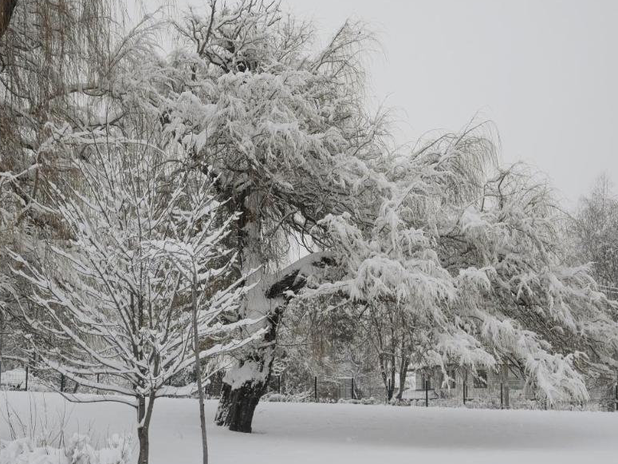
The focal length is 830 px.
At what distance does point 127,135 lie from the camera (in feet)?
37.6

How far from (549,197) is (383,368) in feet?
32.0

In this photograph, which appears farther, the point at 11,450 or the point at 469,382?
the point at 469,382

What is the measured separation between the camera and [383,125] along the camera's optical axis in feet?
50.2

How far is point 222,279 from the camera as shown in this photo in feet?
43.4

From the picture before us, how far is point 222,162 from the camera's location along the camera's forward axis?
45.8 feet

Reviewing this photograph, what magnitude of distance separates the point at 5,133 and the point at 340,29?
827 cm

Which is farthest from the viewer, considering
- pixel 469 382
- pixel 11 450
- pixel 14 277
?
pixel 469 382

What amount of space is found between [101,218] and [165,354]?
173 cm

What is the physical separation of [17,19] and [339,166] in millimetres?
5984

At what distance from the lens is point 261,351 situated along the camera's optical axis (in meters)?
15.0

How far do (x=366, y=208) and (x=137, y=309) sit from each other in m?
6.07

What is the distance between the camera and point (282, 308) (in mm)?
15176

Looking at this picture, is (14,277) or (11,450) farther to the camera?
(14,277)

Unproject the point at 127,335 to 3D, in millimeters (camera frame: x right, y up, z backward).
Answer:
(-2000, -1135, -9178)

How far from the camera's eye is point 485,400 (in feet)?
103

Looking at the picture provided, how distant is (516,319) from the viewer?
15.3m

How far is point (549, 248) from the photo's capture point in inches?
588

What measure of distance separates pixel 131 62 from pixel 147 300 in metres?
3.84

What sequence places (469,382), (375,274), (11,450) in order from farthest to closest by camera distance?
(469,382)
(375,274)
(11,450)

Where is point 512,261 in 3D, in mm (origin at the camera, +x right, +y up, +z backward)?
(3669, -531, -14882)

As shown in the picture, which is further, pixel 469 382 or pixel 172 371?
pixel 469 382

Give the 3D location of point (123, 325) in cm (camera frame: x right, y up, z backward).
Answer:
(-203, -102, -911)
